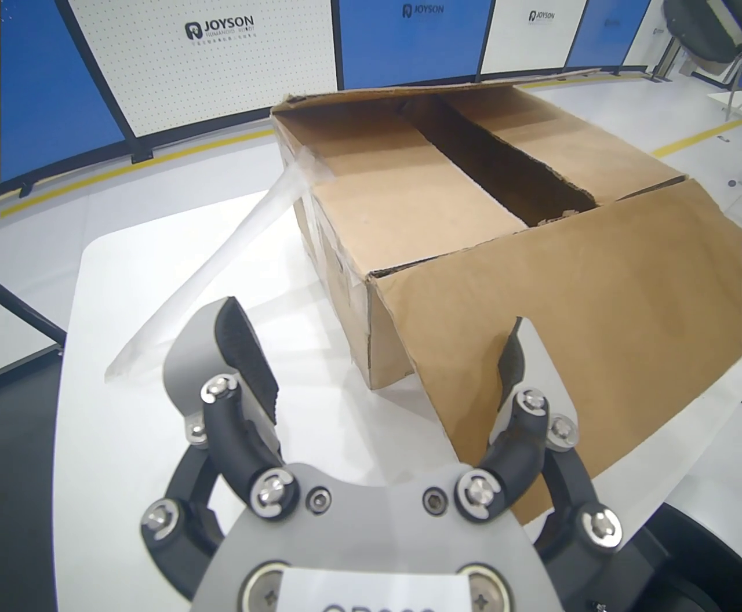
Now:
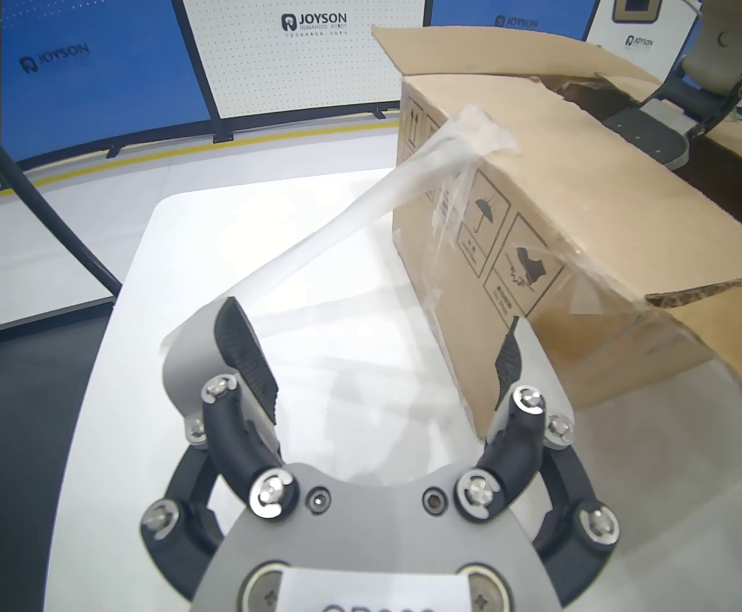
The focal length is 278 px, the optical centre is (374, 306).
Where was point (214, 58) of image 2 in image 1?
[119, 77]
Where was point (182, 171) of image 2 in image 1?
[104, 198]
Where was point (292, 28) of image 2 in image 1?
[198, 36]
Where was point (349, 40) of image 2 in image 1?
[259, 42]
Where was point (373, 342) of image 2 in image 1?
[289, 335]
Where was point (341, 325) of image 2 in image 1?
[262, 325]
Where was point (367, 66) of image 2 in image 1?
[282, 66]
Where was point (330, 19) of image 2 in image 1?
[237, 23]
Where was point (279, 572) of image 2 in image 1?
on the gripper
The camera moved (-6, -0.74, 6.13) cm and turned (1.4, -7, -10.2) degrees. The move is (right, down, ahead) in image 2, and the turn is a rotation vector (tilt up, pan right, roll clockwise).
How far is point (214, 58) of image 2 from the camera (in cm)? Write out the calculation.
Same point in image 1: (119, 77)
Lens distortion: too large to triangulate
Depth ≈ 159.0 cm
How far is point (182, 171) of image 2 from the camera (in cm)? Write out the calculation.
Same point in image 1: (104, 198)
Lens distortion: too large to triangulate
Depth ≈ 166.1 cm
